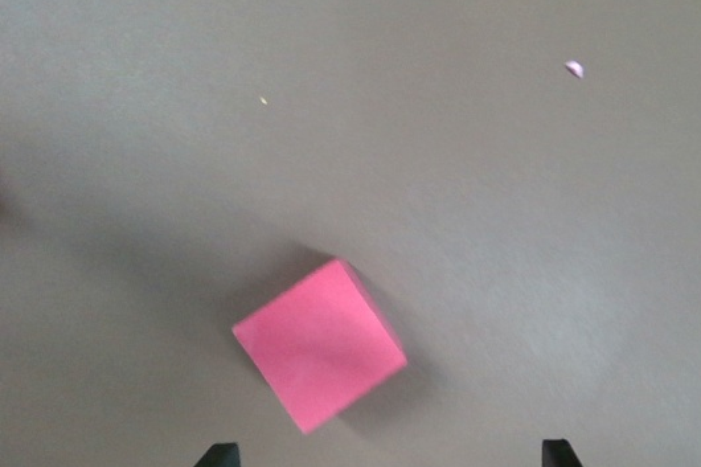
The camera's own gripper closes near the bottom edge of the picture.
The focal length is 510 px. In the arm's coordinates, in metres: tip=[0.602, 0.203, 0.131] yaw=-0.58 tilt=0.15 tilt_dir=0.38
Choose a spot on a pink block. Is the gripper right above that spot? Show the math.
Pink block: pixel (322, 344)
Going straight down, the gripper lands at: (386, 364)
Offset right in the picture ≈ -0.030 m
Offset up in the picture ≈ 0.022 m
Picture right, in the arm's axes = (cos(yaw), sin(yaw)) = (cos(-0.58), sin(-0.58)) = (0.836, -0.548)
Picture up, in the arm's axes = (-sin(yaw), cos(yaw)) = (0.548, 0.836)
Move = offset right · picture right + offset up · picture up = -0.030 · (0.836, -0.548) + 0.022 · (0.548, 0.836) = (-0.013, 0.035) m
Target = tip + move = (0.602, 0.203) + (-0.013, 0.035) = (0.589, 0.238) m
Distance to move = √((-0.013)² + 0.035²) = 0.037 m
Lined up (within 0.02 m)? 0.037 ≥ 0.02, so no
